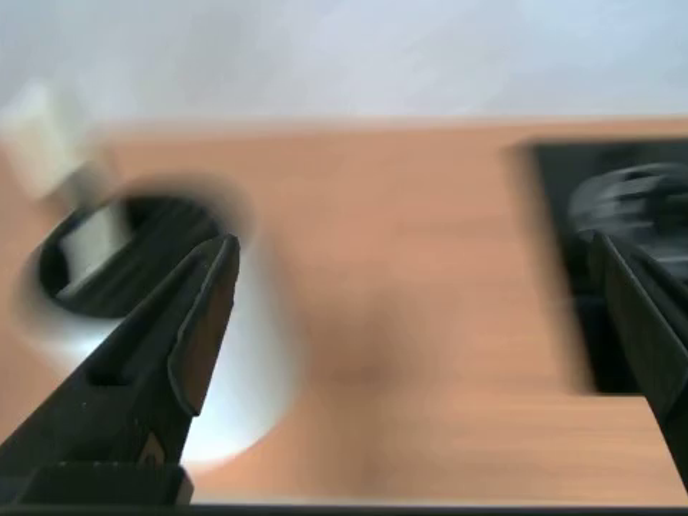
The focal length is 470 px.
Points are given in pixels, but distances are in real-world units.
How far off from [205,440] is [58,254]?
0.19 metres

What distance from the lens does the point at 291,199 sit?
68.8 centimetres

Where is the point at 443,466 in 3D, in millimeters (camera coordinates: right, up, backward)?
(87, -182, -401)

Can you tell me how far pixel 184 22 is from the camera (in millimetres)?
682

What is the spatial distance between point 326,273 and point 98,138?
1.708 ft

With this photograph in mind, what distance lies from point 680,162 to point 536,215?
0.22m

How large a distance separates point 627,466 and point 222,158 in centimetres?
68.2

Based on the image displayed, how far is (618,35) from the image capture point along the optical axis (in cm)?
62.6

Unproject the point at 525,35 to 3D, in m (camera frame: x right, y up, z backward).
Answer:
(0.257, 0.316, -0.640)

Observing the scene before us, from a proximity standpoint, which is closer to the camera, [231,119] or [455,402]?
[455,402]

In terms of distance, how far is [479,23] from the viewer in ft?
2.06

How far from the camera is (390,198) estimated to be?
25.67 inches

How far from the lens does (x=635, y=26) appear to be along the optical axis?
24.22 inches

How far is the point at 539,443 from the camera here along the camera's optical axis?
403mm

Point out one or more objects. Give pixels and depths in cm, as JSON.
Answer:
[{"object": "holder", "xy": [244, 366], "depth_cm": 41.2}]

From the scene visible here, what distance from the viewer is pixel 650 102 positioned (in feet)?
2.26

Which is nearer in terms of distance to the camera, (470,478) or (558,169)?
(470,478)

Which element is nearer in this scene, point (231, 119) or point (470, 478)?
point (470, 478)
